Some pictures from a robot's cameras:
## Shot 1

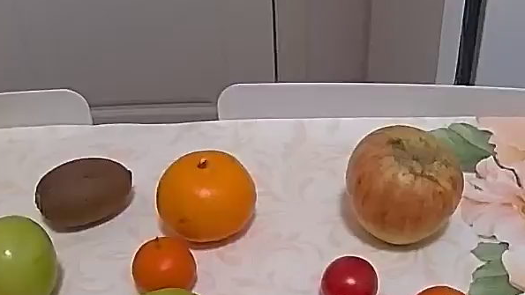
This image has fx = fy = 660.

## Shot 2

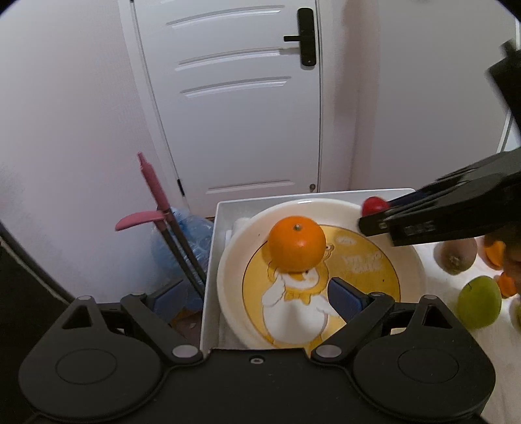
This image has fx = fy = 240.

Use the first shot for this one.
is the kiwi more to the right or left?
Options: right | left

left

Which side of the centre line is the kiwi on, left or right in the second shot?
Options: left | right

right

